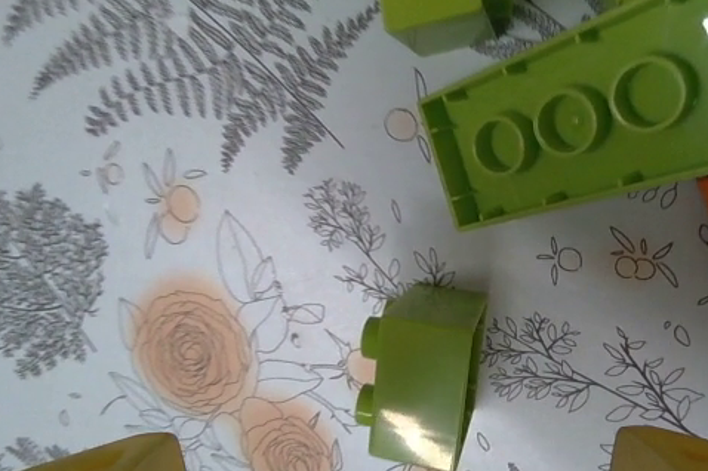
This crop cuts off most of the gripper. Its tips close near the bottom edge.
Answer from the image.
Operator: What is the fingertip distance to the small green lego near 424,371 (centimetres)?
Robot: 2.6 centimetres
